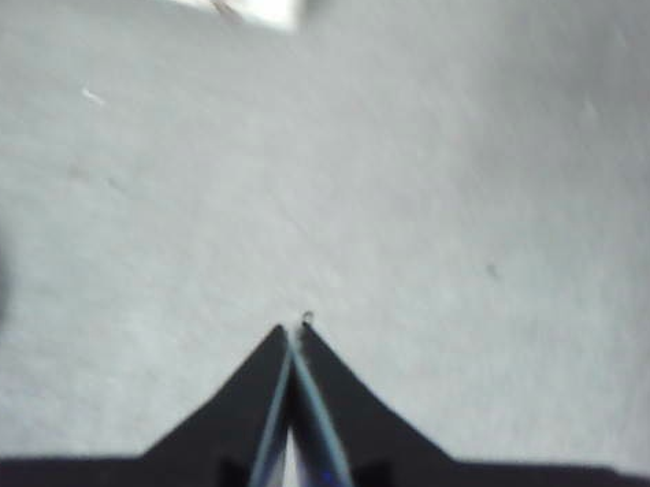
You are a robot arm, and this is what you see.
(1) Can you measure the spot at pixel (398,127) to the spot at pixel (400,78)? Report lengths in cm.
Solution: Approximately 3.3 centimetres.
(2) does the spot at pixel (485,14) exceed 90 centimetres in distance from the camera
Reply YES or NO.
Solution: NO.
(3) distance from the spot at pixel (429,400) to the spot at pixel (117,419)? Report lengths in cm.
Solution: I'd say 19.4 centimetres.
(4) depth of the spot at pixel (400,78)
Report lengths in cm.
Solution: It's about 40.7 centimetres away.
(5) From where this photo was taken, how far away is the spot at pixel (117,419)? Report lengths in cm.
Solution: Looks like 38.4 centimetres.
